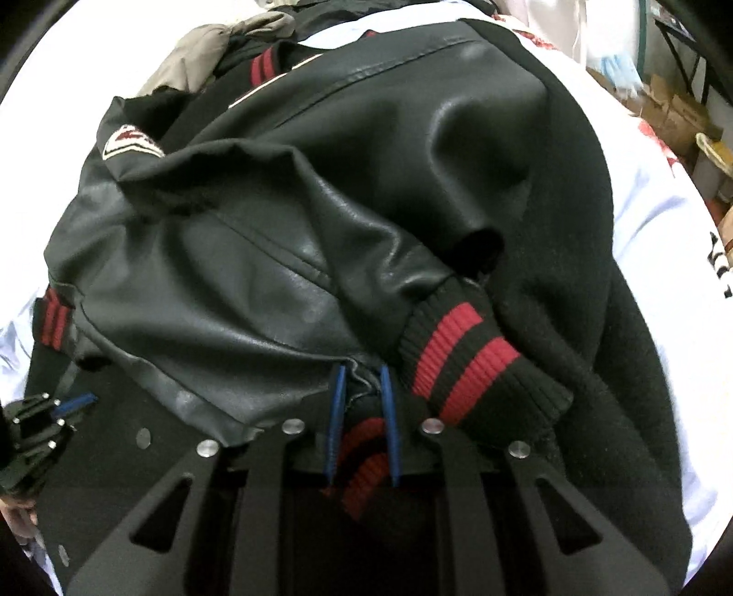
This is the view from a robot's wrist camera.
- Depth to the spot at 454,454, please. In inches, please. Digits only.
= 2.7
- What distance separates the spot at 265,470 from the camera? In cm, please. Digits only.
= 6.3
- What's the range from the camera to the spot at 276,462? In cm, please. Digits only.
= 6.6
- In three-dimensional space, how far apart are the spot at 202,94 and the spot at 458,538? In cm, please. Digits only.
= 44.2
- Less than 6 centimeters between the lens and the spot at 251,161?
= No
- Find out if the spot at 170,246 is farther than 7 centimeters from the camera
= Yes
